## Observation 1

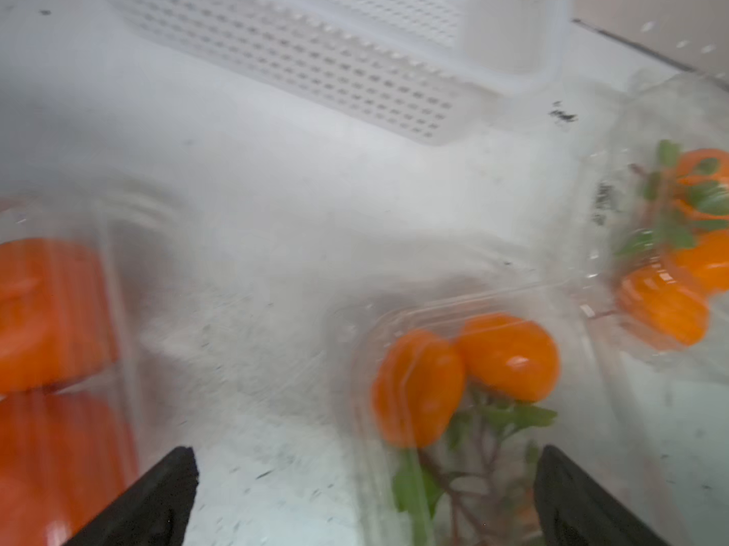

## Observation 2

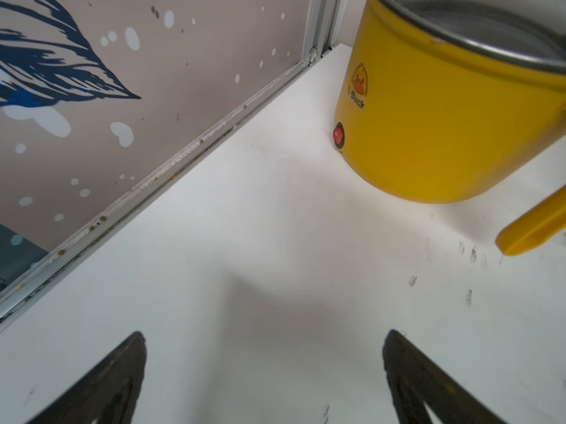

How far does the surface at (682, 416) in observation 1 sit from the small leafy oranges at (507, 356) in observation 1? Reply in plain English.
I'd say 18.9 cm.
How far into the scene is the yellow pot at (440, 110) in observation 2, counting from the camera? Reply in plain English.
It's about 14.7 cm away.
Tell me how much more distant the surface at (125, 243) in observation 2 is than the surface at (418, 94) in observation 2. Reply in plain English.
The surface at (125, 243) in observation 2 is farther by 2.7 cm.
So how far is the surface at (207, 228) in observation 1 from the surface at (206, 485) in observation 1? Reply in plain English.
The distance is about 15.2 cm.
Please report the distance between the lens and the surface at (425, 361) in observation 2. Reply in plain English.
I'd estimate 8.1 cm.
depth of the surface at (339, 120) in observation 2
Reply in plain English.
The camera is 22.8 cm from the surface at (339, 120) in observation 2.
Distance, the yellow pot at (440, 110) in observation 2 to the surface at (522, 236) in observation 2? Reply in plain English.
roughly 8.7 cm
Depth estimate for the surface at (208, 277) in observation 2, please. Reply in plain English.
Looks like 17.1 cm.
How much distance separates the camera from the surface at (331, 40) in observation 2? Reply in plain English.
It's 39.0 cm away.
